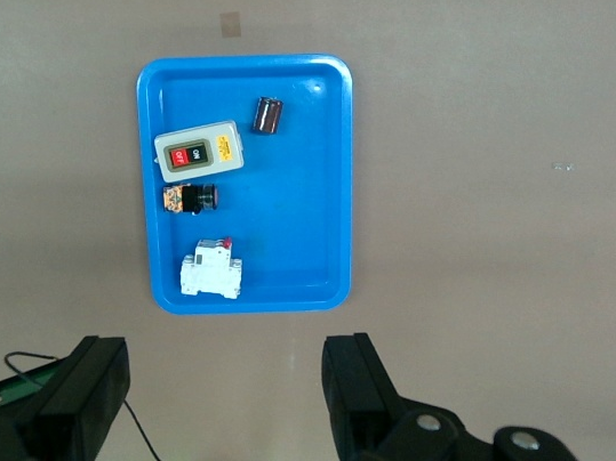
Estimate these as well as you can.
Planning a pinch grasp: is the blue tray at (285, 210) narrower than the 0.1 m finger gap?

no

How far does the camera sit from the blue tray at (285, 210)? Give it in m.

0.594 m

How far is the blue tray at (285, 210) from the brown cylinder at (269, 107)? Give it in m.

0.140 m

